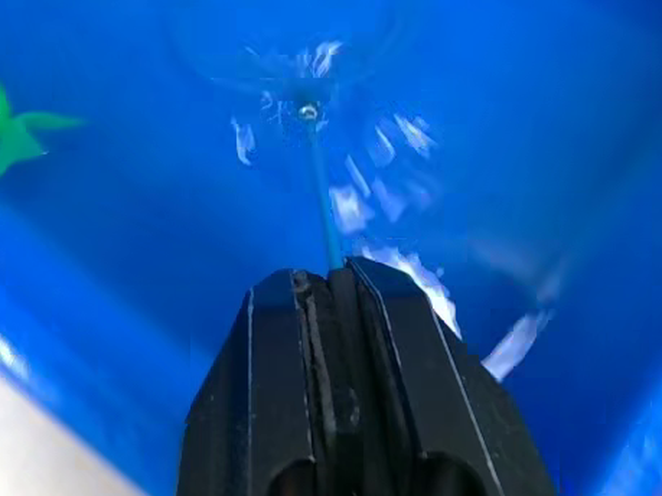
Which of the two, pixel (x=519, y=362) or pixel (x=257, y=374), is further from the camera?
Pixel (x=519, y=362).

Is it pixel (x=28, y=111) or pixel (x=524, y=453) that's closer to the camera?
Pixel (x=524, y=453).

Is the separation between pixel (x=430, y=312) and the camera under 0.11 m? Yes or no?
Yes.

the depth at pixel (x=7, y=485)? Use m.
Approx. 0.158 m.

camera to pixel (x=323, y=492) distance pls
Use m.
Approx. 0.060 m.

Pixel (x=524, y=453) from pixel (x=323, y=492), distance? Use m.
Approx. 0.021 m.

